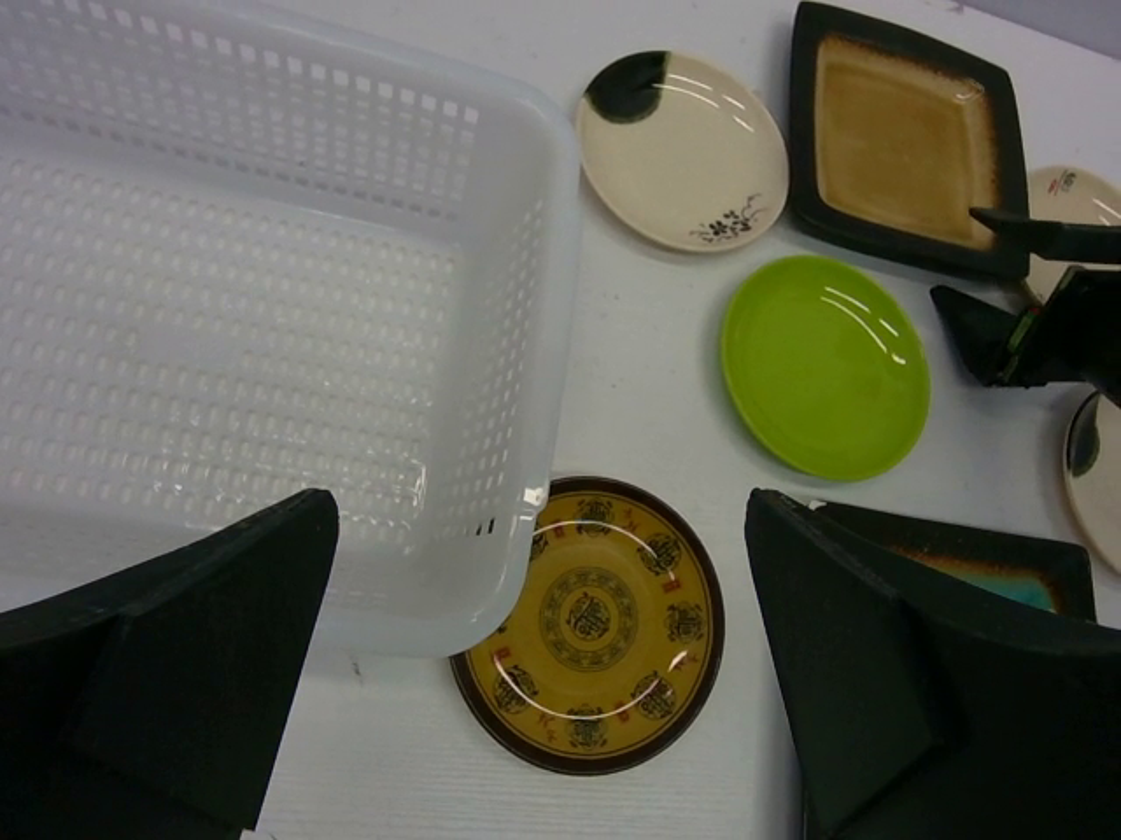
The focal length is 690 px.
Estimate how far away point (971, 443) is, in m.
0.460
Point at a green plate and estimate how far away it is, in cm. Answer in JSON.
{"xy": [827, 377], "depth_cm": 43.9}
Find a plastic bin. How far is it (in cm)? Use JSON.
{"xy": [289, 235], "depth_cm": 37.6}
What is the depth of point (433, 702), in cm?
34.0
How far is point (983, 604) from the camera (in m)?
0.082
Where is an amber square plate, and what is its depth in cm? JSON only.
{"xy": [904, 121], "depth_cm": 51.3}
